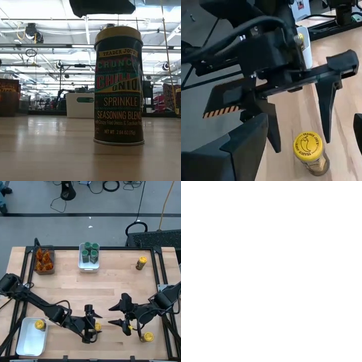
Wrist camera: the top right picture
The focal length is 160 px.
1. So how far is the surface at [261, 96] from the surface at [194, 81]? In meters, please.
2.399 m
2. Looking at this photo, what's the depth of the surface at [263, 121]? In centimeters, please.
9.2 cm
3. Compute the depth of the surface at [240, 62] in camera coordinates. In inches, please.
6.7 in
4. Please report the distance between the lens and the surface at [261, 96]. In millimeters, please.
232 mm
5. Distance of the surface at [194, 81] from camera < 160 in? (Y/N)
Y
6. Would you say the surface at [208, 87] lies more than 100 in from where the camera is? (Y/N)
N
